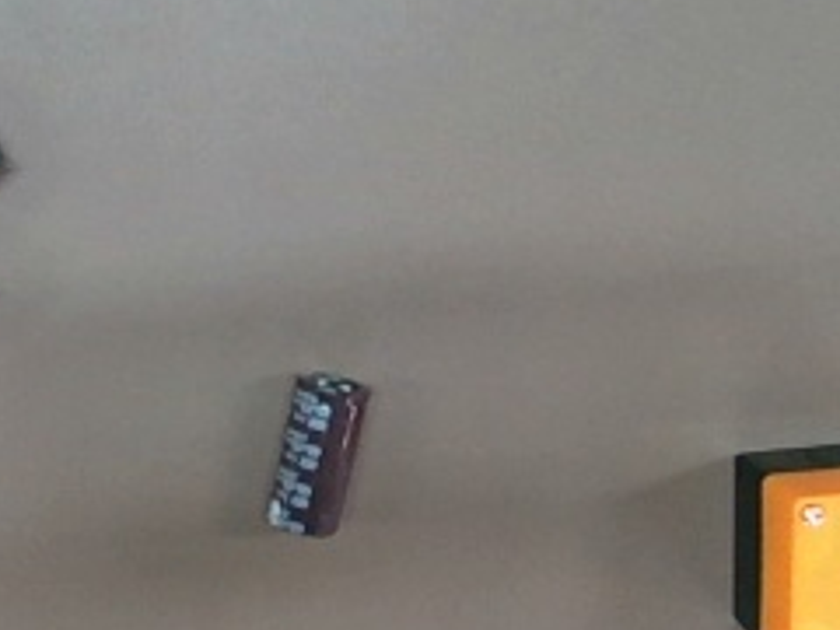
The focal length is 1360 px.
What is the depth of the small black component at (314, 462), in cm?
54.4
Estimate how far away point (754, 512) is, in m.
0.55
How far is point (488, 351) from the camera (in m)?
0.55
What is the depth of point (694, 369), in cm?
55.4
